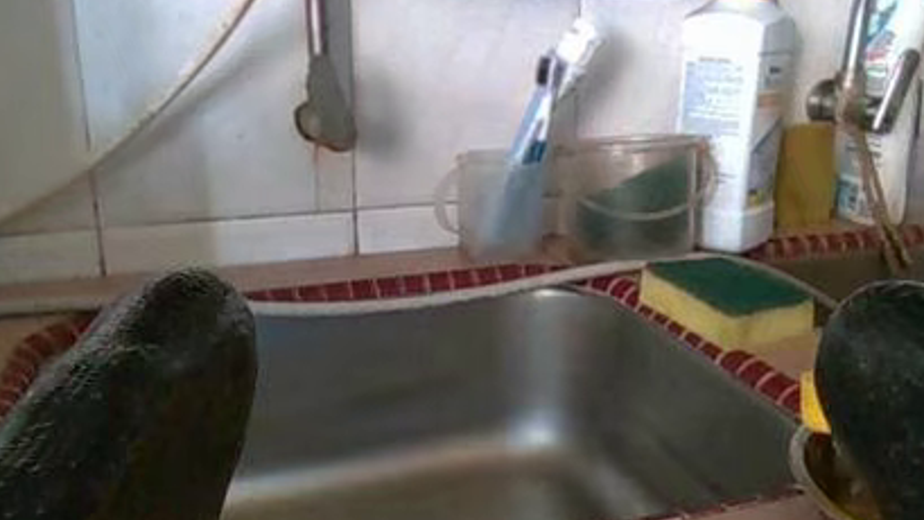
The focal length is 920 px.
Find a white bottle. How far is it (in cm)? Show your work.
Position in the image: (737, 44)
Endpoints: (681, 105), (782, 110)
Size in pixels = √((782 − 681)² + (110 − 105)²) = 101 px
Real size ≈ 7.8 cm
Distance = focal length × real size / size in pixels = 920 × 7.8 / 101 = 71.0 cm
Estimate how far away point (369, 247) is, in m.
0.73
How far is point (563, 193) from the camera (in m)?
0.69
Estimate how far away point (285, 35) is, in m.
0.66
